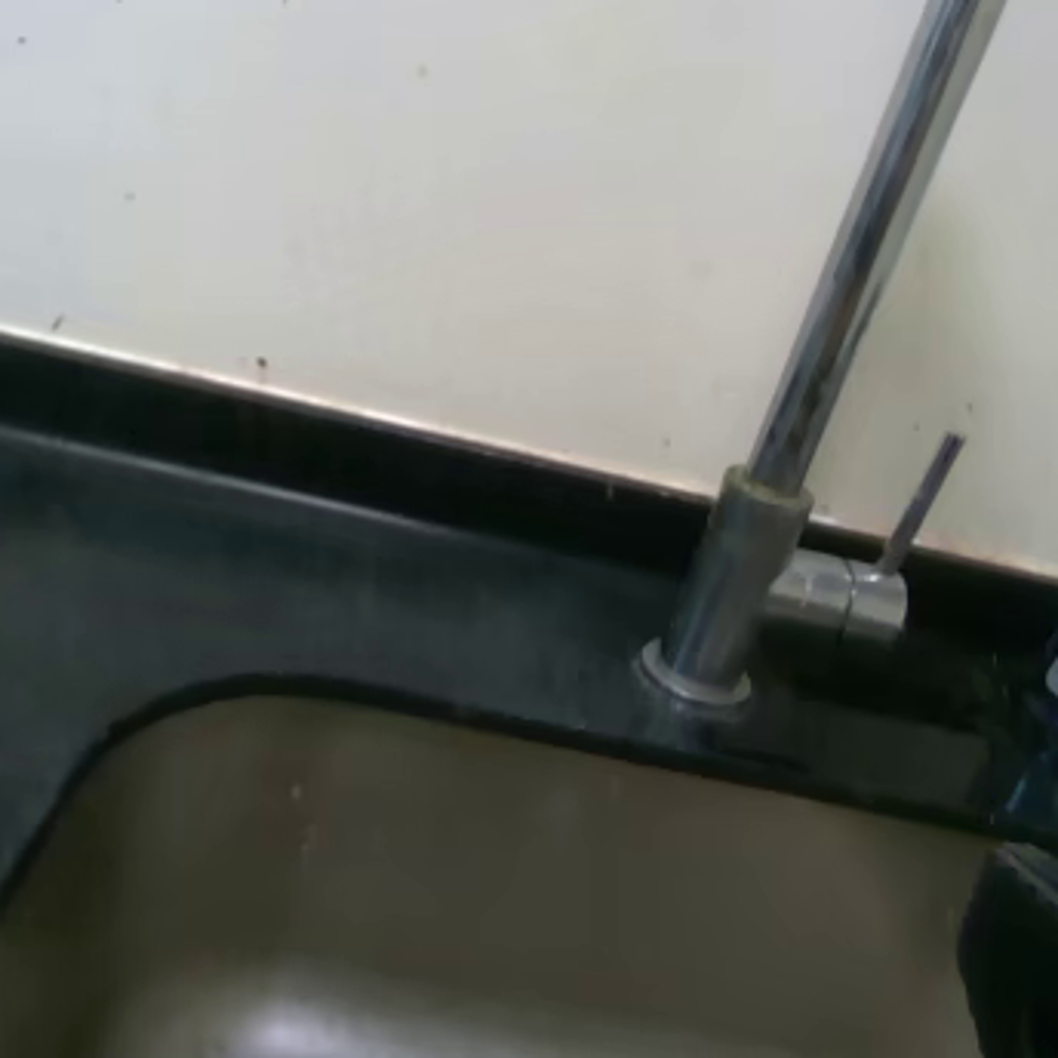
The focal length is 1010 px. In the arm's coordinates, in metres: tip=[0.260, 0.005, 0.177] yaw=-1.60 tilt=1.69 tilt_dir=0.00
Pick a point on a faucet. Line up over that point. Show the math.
Faucet: at (825, 333)
Spot straight below the gripper: below the image
Error right in the image ≈ 0.116 m
Error up in the image ≈ 0.311 m
Image right, in the arm's axes = (cos(yaw), sin(yaw)) = (cos(-1.60), sin(-1.60)) = (-0.029, -1.000)
Image up, in the arm's axes = (-sin(yaw), cos(yaw)) = (1.000, -0.029)
Move = error right × image right + error up × image up = 0.116 × (-0.029, -1.000) + 0.311 × (1.000, -0.029) = (0.308, -0.125) m
New position = tip + move = (0.260, 0.005) + (0.308, -0.125) = (0.568, -0.120) m
Length of the move = √(0.308² + (-0.125)²) = 0.332 m
Lined up already (within 0.02 m)? 0.332 ≥ 0.02, so no
